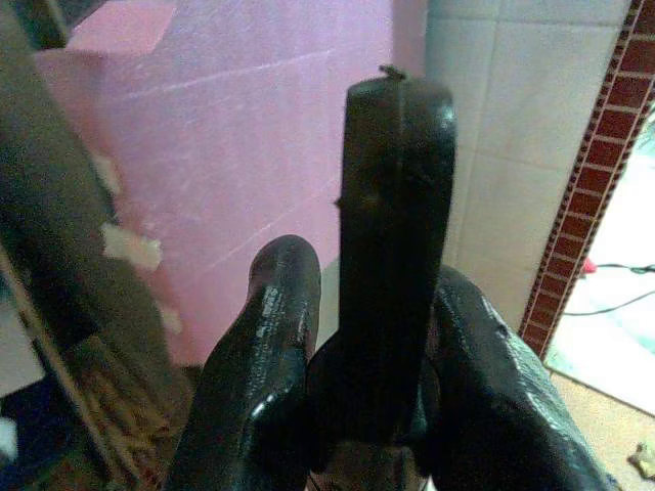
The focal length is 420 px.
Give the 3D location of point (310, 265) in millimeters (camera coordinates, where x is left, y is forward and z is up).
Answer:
(4, 88, -4)

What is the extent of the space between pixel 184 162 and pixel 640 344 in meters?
1.14

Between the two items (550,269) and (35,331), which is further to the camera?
(550,269)

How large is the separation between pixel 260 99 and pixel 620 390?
987 mm

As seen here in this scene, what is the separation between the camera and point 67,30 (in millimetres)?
276

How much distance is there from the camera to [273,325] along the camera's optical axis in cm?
6.5

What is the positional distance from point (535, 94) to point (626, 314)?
0.71m

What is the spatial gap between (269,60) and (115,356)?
616 mm

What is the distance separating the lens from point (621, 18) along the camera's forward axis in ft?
2.01

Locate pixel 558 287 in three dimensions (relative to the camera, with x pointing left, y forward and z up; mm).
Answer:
(-475, 868, -90)

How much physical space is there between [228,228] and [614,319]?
1.08 metres

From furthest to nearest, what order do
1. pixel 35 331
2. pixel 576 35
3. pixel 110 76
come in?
pixel 576 35 > pixel 35 331 > pixel 110 76

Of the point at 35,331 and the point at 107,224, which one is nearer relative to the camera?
the point at 107,224

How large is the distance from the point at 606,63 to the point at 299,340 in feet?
2.57

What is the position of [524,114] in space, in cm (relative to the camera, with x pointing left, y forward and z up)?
(-35.3, 75.6, 23.9)

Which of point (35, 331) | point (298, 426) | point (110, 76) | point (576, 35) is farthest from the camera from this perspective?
point (576, 35)

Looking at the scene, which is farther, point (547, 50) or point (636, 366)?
point (636, 366)

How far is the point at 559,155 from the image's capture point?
2.465 feet

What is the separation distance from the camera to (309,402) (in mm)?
64

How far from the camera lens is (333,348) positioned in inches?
2.55

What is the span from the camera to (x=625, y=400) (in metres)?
0.90

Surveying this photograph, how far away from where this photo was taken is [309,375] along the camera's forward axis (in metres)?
0.07

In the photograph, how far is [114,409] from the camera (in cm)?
71.5
